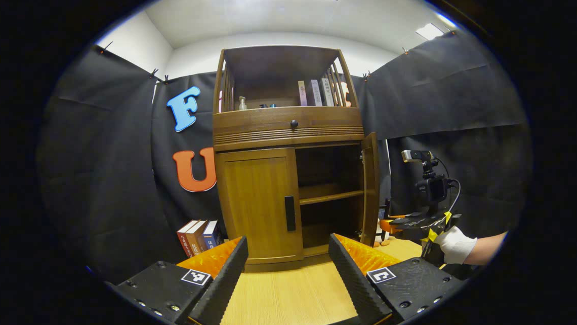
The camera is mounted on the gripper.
Need depth of the wooden shoe cabinet at 287,129 from the camera. Report lengths in m. Leave out the unit.

0.555

Need depth of the shelves at 330,196 from the camera. Report lengths in m. Leave out the unit.

0.611

Need depth of the spot at 386,163 from the camera. Report lengths in m. Leave out the unit.

1.206

Need depth of the spot at 196,76 from the camera. Report lengths in m. Leave out the unit.

0.909

Need depth of the dark vertical handle at 290,213 from the camera. Report lengths in m. Leave out the unit.

0.544

